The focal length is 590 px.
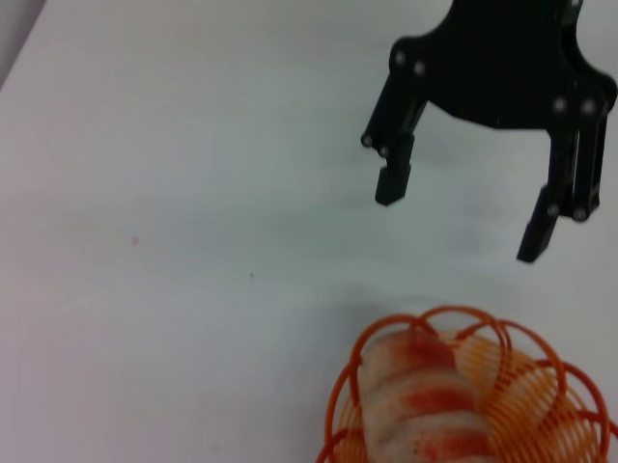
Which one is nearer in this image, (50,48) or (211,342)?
(211,342)

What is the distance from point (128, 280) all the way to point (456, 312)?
0.189 meters

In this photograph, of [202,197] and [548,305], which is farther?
[202,197]

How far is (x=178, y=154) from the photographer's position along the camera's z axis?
40.1cm

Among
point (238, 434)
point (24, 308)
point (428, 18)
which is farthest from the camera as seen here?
point (428, 18)

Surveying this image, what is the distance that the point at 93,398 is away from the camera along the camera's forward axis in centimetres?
31.3

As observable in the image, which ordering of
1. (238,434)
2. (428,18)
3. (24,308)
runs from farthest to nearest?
(428,18) → (24,308) → (238,434)

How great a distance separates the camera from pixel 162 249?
0.360 meters

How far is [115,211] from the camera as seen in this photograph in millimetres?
381

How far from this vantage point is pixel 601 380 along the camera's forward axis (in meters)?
0.284

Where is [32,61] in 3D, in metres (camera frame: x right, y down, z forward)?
(-0.218, -0.140, 0.479)

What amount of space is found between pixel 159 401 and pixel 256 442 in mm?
56

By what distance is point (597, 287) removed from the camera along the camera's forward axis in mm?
309

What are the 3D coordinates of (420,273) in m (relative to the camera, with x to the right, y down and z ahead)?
(0.065, 0.022, 0.327)

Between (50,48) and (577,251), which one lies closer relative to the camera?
(577,251)

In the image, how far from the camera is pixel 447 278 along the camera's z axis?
0.323 meters

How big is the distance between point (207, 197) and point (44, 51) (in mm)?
221

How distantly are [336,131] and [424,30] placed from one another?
0.112 m

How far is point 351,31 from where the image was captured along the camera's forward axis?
17.47 inches

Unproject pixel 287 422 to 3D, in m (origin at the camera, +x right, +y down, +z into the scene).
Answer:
(-0.008, 0.093, 0.293)

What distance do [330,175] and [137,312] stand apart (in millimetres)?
144

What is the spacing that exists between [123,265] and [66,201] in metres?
0.072

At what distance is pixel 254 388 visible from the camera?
0.304 m
